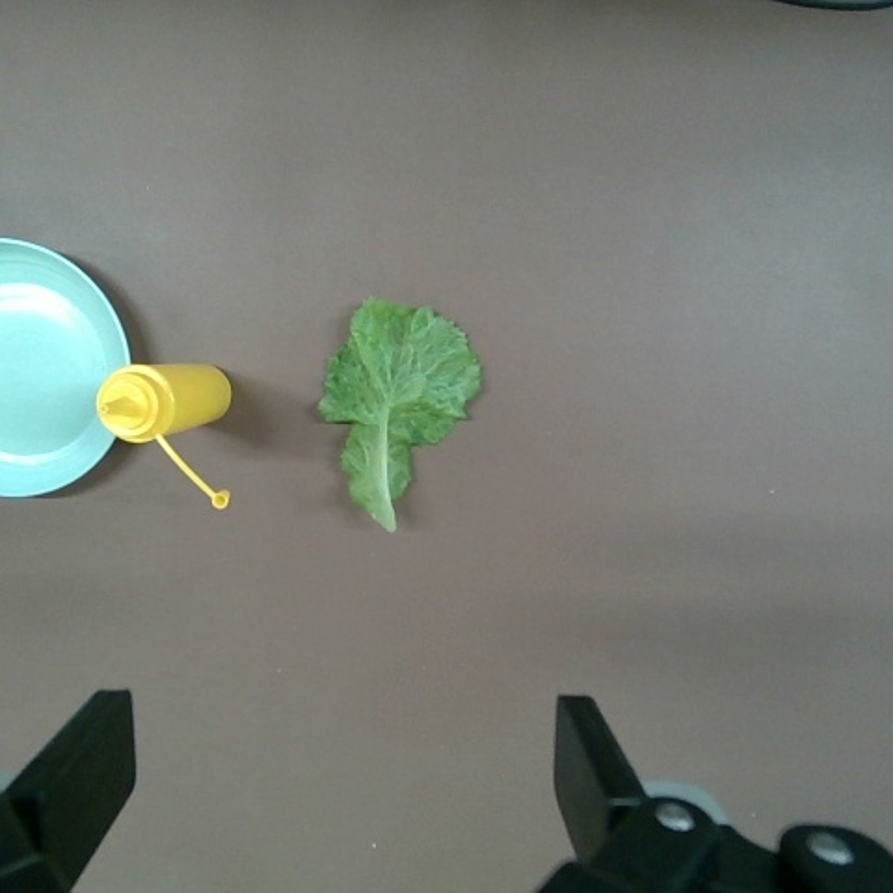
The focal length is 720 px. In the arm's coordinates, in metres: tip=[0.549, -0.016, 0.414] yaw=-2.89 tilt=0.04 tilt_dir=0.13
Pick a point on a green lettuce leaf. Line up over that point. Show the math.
Green lettuce leaf: at (404, 376)
Where the gripper would land: (402, 469)
Error right in the image ≈ 0.003 m
Error up in the image ≈ 0.072 m
Image right, in the arm's axes = (cos(yaw), sin(yaw)) = (cos(-2.89), sin(-2.89)) = (-0.969, -0.249)
Image up, in the arm's axes = (-sin(yaw), cos(yaw)) = (0.249, -0.969)
Move = error right × image right + error up × image up = 0.003 × (-0.969, -0.249) + 0.072 × (0.249, -0.969) = (0.015, -0.071) m
New position = tip + move = (0.549, -0.016) + (0.015, -0.071) = (0.564, -0.087) m
Length of the move = √(0.015² + (-0.071)²) = 0.073 m
Lined up to begin with (within 0.02 m)? 0.073 ≥ 0.02, so no
